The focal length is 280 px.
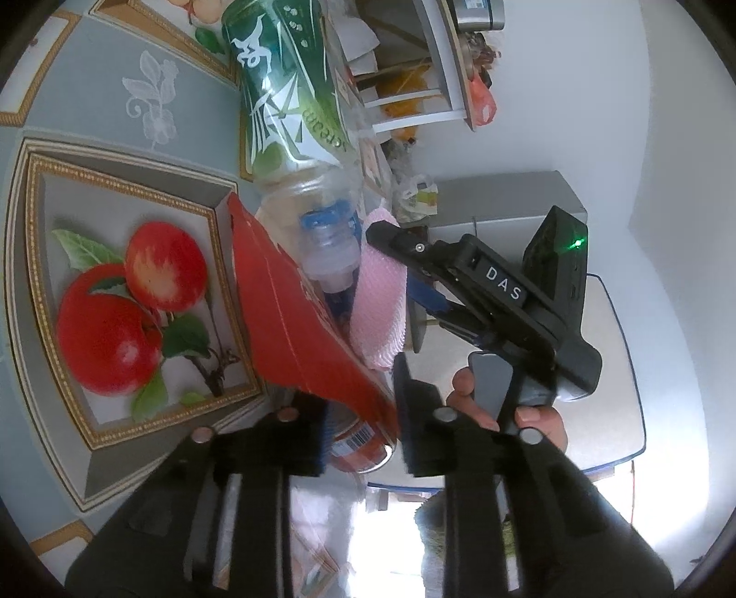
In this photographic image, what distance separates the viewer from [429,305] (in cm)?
24.1

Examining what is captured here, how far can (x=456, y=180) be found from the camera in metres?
2.156

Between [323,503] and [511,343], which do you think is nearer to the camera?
[511,343]

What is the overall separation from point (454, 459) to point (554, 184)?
243.3 centimetres

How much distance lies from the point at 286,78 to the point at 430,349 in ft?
5.620

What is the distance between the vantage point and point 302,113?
13.1 cm

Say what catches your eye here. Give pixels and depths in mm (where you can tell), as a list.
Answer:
- red cardboard packet [295,322]
- green-labelled plastic bottle [285,88]: 123 mm
- red can [364,442]: 150 mm
- worktop [92,92]

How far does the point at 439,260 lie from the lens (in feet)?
0.459

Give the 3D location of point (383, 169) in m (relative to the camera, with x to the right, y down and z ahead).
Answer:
(0.031, -0.269, 0.572)

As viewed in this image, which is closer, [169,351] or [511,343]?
[169,351]

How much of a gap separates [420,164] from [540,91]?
1.211 metres

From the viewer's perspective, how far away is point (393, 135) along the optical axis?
5.234 ft

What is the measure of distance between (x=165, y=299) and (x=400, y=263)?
0.136m

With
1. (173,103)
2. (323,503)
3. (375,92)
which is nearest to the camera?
(173,103)

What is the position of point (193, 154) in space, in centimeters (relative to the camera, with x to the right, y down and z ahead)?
(-9.3, -7.4, 11.6)

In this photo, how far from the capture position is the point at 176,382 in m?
0.100

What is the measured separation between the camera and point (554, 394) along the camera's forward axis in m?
0.147

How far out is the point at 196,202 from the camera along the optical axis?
0.395ft
